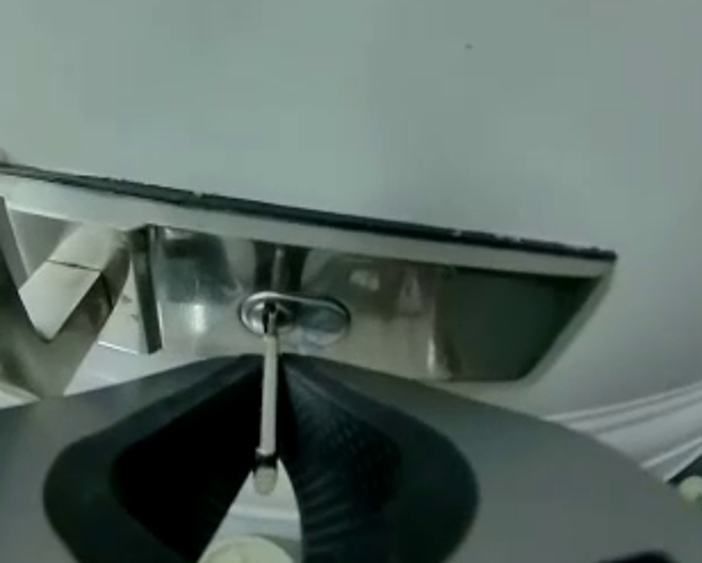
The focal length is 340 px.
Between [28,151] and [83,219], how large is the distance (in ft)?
0.122

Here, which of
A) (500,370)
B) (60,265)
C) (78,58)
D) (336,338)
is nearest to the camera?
(78,58)

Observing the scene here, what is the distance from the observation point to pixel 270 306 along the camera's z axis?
5.01 inches

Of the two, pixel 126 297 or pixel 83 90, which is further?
pixel 126 297

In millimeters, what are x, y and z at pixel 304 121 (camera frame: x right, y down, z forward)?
(-12, -45, 90)

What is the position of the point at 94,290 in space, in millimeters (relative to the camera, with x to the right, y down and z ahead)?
(-86, 8, 100)

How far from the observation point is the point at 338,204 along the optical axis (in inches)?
4.15

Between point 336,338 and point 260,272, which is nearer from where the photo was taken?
point 260,272

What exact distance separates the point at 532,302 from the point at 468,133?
0.085 m

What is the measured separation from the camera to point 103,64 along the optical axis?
68 mm

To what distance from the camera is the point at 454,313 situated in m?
0.142

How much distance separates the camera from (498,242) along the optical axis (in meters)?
0.120

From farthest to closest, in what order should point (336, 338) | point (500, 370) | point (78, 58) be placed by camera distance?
point (500, 370), point (336, 338), point (78, 58)

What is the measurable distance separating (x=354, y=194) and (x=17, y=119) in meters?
0.119

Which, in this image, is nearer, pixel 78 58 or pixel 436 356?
pixel 78 58

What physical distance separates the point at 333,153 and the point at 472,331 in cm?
9.7

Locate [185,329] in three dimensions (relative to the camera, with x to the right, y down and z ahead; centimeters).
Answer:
(-6.3, 2.1, 12.7)

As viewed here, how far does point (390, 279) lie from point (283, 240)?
46mm

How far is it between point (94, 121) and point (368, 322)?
120 millimetres

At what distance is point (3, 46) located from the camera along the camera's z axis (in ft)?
0.185

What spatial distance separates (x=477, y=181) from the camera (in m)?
0.109

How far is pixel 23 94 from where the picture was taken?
0.068 meters

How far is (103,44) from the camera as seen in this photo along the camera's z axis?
0.064 m
